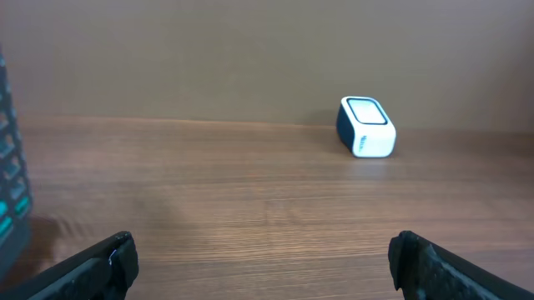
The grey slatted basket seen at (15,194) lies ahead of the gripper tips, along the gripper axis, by 14.5 centimetres.
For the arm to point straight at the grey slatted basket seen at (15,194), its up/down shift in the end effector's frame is 8.1 centimetres down.
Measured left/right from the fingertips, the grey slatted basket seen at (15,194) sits 24.6 centimetres to the left.
